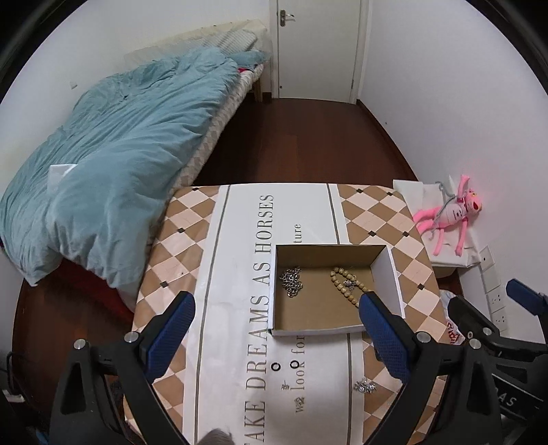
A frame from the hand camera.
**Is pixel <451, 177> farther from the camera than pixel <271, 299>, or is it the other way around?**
pixel <451, 177>

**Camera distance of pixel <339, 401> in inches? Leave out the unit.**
8.7

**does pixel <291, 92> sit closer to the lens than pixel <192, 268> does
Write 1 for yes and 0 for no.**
0

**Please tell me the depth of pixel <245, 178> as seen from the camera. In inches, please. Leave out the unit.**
45.7

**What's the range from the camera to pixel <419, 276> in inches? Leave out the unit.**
13.0

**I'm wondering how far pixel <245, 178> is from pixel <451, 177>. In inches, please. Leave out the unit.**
43.7

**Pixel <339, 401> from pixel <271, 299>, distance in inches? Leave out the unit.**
7.5

